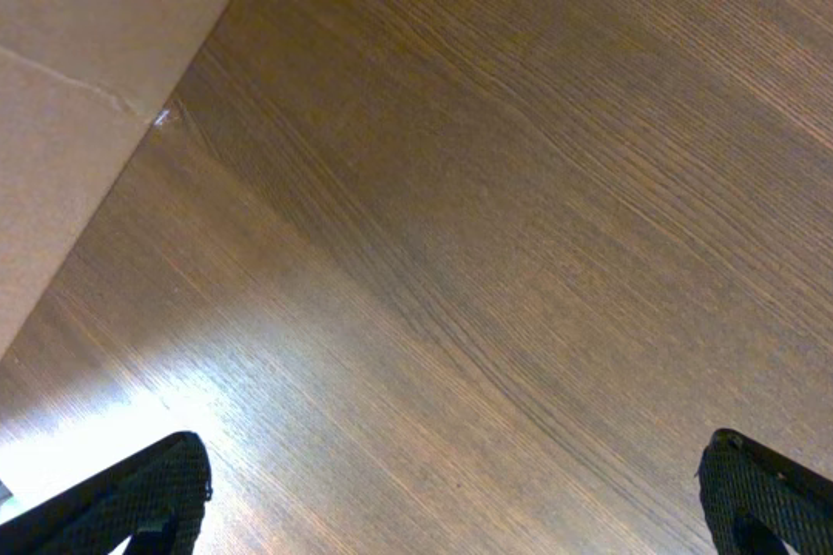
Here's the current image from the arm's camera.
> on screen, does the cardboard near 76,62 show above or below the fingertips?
above
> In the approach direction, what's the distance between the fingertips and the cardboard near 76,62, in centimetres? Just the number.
32.2
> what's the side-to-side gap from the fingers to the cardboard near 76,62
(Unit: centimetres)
left 28.1
